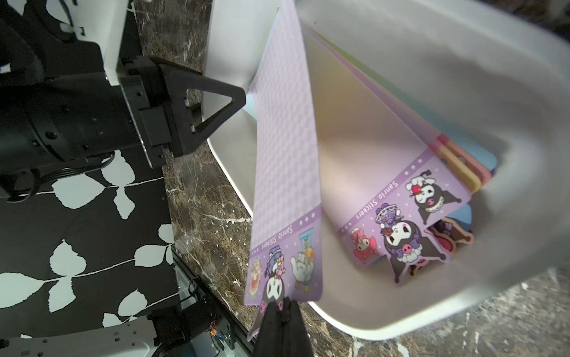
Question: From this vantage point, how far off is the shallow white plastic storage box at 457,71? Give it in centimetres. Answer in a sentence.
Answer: Its depth is about 13.0 cm.

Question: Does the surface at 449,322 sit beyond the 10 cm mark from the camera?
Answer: yes

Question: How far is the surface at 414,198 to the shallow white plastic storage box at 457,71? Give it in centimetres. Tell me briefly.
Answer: Roughly 7.4 cm.

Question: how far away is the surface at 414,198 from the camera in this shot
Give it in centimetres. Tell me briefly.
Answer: Depth: 14.8 cm.

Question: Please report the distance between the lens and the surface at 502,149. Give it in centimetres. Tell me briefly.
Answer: 12.2 cm from the camera.

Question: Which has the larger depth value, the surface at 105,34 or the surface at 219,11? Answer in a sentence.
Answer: The surface at 219,11 is deeper.

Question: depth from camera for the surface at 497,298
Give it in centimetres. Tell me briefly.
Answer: 13.2 cm or so.

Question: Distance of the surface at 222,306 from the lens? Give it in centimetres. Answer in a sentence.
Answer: It's roughly 46.2 cm from the lens.

